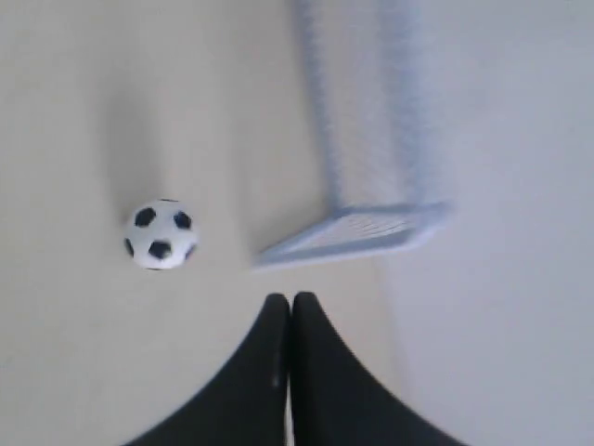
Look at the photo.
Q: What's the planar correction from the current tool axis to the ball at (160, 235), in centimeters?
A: left 7.0 centimeters, then down 2.9 centimeters
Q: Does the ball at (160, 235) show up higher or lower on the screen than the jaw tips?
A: higher
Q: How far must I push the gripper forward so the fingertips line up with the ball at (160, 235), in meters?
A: 0.121 meters
